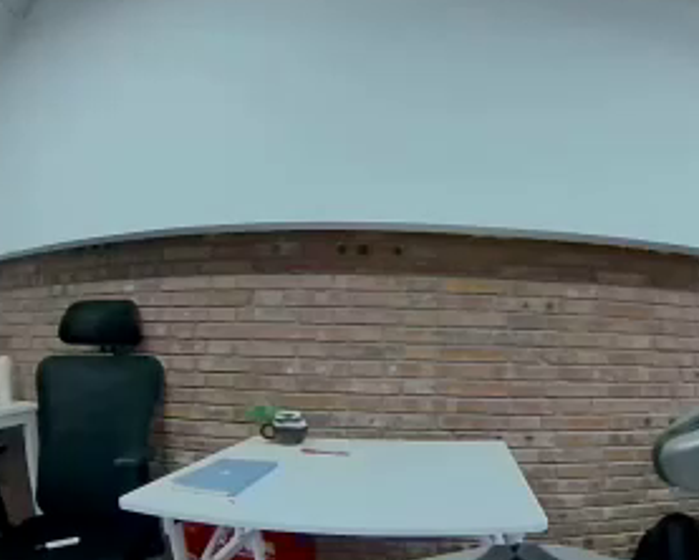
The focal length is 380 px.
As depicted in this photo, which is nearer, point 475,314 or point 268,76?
point 475,314

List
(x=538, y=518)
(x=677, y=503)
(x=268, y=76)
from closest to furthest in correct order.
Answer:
1. (x=538, y=518)
2. (x=677, y=503)
3. (x=268, y=76)

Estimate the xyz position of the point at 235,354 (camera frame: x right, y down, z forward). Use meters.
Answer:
(-0.421, 0.258, 1.468)

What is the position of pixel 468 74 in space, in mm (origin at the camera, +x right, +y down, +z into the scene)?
(363, -746, 1287)

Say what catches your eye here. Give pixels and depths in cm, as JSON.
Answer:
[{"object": "desk", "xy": [352, 480], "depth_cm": 78.5}]

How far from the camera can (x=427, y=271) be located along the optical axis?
1322mm

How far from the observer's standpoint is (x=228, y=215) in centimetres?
142.0

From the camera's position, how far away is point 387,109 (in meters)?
1.334

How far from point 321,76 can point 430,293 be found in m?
0.888

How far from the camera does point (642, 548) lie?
0.857 metres

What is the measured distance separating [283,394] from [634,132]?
1.560 m

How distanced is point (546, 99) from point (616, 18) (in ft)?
1.862

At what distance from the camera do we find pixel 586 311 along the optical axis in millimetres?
1135

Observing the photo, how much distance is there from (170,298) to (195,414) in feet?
1.483

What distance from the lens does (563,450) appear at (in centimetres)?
106.1

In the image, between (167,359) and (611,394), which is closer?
(611,394)

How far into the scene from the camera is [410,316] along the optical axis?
1308 mm

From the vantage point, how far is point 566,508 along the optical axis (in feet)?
3.336
